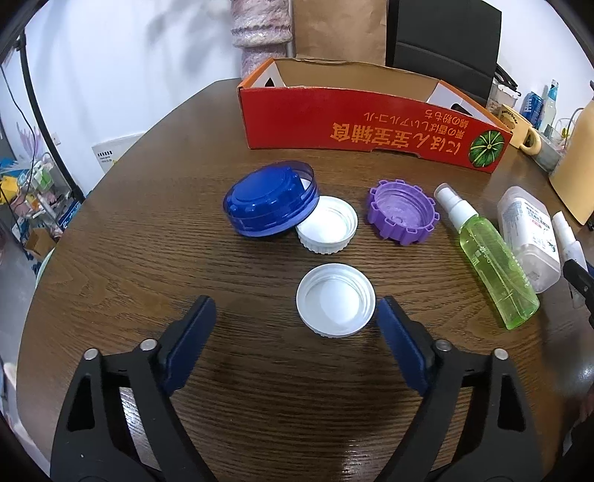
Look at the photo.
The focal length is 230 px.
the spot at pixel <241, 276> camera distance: 14 centimeters
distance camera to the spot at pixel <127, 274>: 14 centimeters
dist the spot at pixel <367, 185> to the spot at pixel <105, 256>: 24 centimeters
